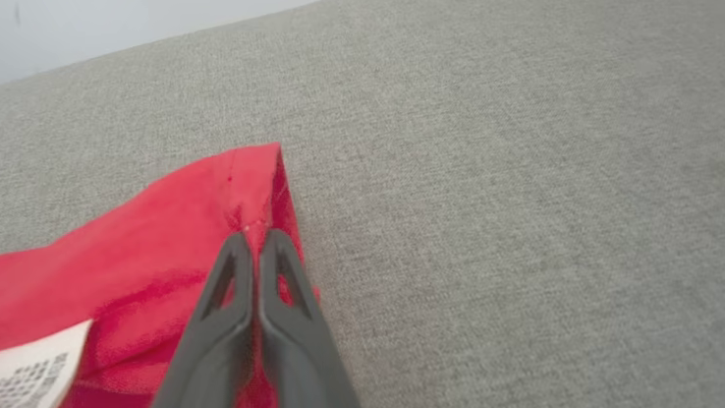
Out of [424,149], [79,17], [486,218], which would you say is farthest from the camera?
[79,17]

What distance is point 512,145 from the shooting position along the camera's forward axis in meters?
0.18

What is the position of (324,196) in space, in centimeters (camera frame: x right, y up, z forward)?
(-1.3, 0.3, 17.0)

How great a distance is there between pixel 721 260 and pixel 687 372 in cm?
4.0

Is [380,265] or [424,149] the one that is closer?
[380,265]

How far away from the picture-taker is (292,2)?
466mm

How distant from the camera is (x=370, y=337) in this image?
130 mm

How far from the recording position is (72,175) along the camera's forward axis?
190mm

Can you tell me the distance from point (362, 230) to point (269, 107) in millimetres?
89

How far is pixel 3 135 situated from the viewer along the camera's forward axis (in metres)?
0.23

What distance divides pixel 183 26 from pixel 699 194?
433 mm

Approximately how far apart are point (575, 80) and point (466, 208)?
0.299ft

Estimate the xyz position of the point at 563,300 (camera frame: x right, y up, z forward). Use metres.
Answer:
(0.053, -0.026, 0.138)

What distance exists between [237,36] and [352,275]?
208mm

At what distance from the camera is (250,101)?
0.22 meters

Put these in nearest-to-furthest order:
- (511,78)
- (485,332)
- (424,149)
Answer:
(485,332) → (424,149) → (511,78)

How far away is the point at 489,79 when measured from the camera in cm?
21.9

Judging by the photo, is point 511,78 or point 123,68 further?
point 123,68

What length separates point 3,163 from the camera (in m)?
0.20

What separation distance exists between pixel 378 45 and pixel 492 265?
14.9cm

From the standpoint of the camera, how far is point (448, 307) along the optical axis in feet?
0.45

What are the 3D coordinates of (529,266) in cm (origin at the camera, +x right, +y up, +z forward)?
(4.7, -1.8, 14.5)

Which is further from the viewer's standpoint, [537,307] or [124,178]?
[124,178]
